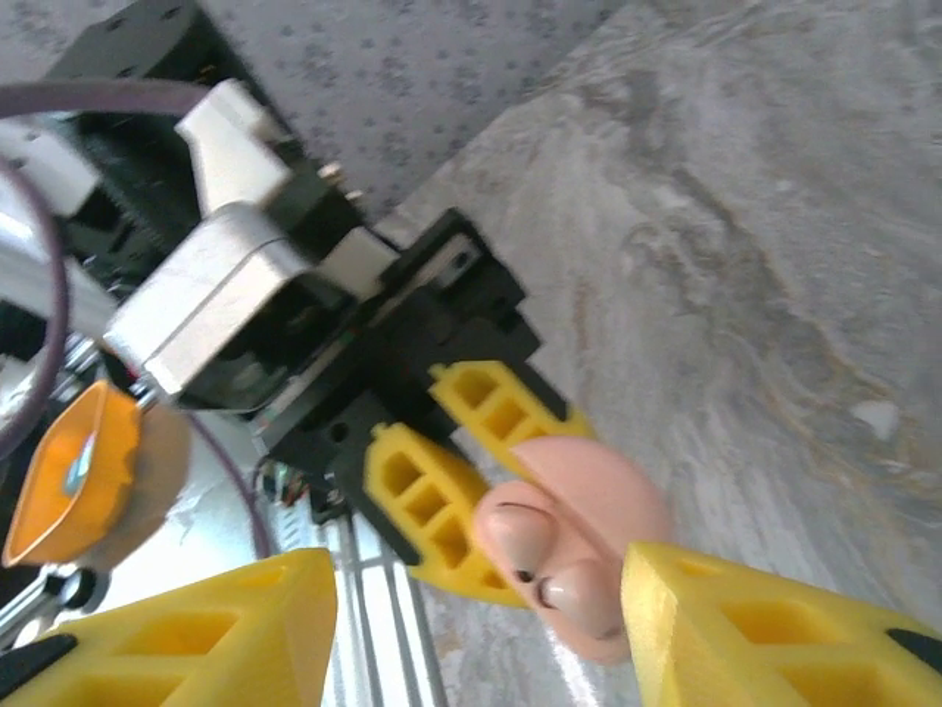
### Quick one: depth of the salmon-pink charging case? A rough figure will do.
13 centimetres or so.

### Is the breadth of the earbud @ (521, 530) smaller than 3.4 centimetres?
Yes

